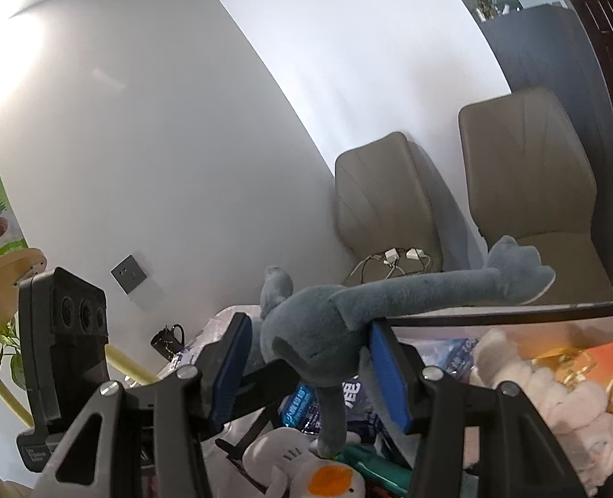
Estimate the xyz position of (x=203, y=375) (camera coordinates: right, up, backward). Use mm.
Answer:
(-32, -40, -76)

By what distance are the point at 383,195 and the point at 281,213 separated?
410 mm

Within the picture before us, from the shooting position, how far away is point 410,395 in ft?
0.223

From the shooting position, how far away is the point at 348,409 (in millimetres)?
211

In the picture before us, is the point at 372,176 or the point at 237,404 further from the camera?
the point at 372,176

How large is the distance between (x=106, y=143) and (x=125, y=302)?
0.496 m

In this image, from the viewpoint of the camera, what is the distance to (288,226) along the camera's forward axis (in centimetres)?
108.9

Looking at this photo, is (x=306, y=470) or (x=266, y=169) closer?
(x=306, y=470)

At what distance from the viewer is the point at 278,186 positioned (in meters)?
1.076

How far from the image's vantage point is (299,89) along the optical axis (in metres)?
1.087

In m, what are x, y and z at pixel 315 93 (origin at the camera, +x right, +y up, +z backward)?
(0.037, 0.675, -1.063)

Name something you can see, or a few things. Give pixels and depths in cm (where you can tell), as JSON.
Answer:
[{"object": "box", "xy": [509, 312], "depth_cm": 18.8}, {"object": "white plush duck", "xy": [312, 482], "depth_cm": 13.4}, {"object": "cream plush", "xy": [545, 401]}, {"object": "grey plush toy", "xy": [308, 334], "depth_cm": 10.9}]

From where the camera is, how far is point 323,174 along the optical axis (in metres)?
1.248

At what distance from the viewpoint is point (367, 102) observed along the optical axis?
3.164 ft

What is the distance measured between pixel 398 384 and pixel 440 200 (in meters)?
1.127

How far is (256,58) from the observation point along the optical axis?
1.048 metres

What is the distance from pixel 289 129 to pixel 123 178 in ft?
2.393
